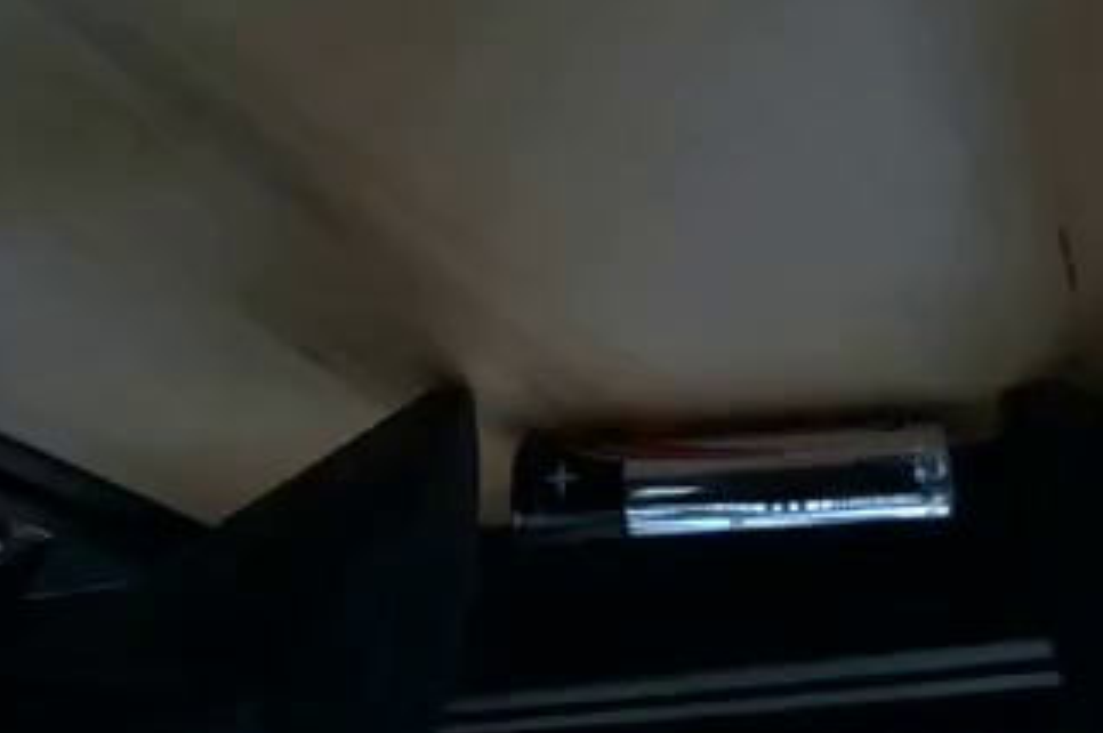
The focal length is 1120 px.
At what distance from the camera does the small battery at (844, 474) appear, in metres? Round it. Its depth is about 0.12 metres.
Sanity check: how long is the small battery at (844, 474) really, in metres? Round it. 0.05 metres end to end.
